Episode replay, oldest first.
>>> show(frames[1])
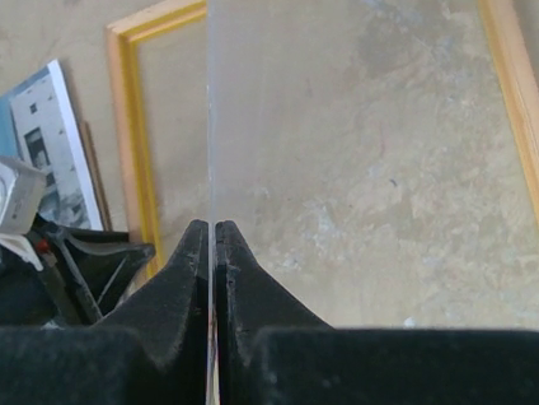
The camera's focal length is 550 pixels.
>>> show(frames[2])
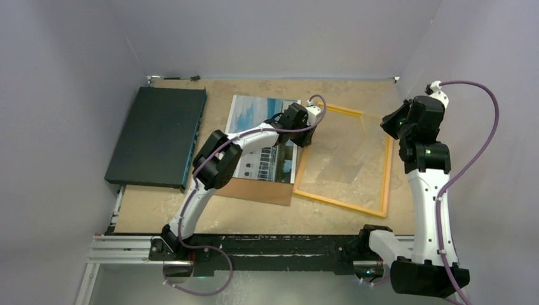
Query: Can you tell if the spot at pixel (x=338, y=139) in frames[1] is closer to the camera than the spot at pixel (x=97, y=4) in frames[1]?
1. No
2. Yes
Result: 2
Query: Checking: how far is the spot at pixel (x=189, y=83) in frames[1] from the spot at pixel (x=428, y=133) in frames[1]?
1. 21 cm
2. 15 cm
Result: 1
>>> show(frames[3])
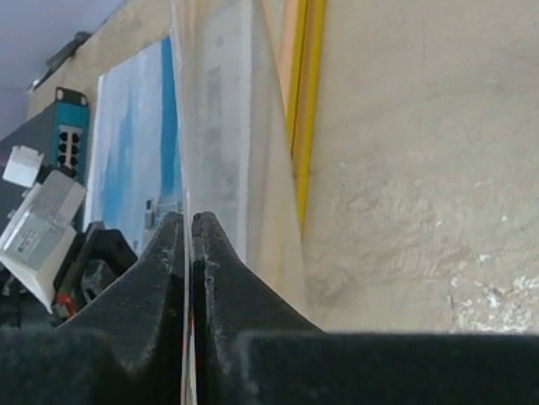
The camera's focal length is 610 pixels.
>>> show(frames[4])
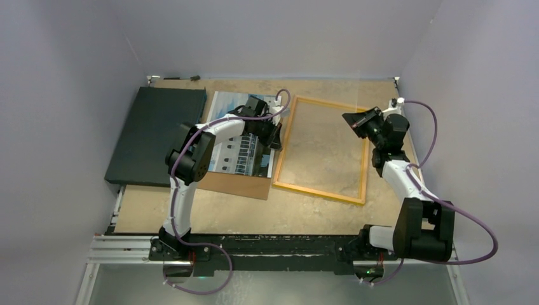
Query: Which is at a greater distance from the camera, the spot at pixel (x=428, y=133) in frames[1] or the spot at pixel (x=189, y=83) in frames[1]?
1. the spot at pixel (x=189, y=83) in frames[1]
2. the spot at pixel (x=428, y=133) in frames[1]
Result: 1
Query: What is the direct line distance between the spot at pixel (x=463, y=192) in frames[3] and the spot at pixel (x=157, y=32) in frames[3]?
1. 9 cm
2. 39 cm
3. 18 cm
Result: 2
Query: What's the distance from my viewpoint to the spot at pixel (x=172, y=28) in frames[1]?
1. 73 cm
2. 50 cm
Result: 2
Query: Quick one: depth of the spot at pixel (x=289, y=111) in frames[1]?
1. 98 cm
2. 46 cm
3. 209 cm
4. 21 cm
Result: 2
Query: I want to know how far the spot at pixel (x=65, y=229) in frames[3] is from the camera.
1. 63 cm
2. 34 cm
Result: 2
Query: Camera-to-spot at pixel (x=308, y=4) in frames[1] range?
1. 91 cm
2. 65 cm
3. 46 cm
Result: 3
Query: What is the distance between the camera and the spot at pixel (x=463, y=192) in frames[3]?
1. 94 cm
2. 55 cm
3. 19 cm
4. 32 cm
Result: 4
